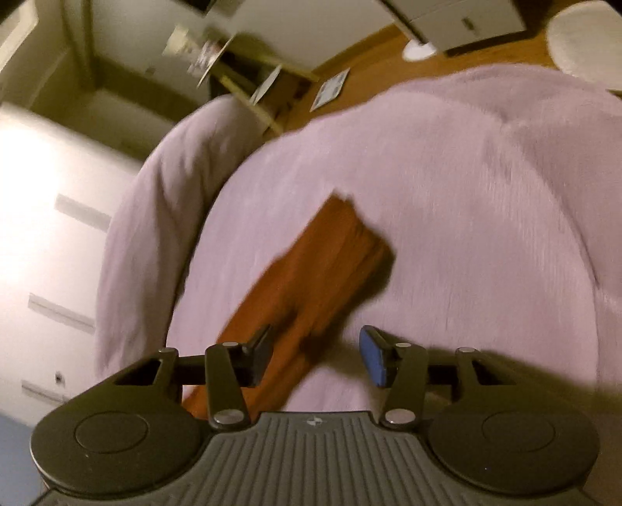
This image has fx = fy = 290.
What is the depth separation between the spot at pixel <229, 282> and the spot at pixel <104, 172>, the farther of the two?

133.4 centimetres.

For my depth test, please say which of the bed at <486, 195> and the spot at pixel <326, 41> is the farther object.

The spot at pixel <326, 41>.

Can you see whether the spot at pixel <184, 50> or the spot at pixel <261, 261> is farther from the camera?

The spot at pixel <184, 50>.

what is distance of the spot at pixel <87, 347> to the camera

170.5 centimetres.

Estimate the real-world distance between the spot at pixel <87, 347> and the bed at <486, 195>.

257.1 centimetres.

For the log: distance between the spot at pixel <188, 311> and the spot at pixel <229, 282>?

17.4 centimetres.

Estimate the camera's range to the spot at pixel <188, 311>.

46.7 centimetres.

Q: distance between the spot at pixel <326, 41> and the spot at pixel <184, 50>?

96.0 centimetres.

